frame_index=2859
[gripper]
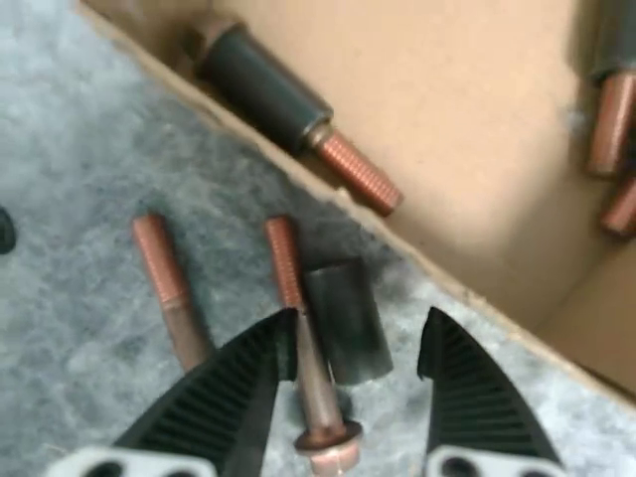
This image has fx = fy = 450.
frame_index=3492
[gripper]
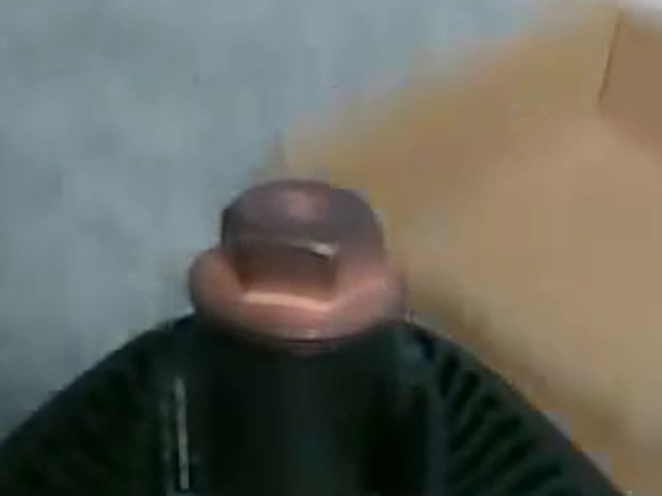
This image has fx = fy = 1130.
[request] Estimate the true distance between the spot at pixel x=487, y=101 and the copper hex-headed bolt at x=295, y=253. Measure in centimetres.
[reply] About 22.5 cm.
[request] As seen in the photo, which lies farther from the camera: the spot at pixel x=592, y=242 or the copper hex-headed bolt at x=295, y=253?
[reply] The spot at pixel x=592, y=242, by depth.
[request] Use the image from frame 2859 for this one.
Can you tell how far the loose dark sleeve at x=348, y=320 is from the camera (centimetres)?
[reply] Approximately 13.4 cm.
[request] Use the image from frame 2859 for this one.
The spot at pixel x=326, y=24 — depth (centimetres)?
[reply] It's about 14.9 cm away.
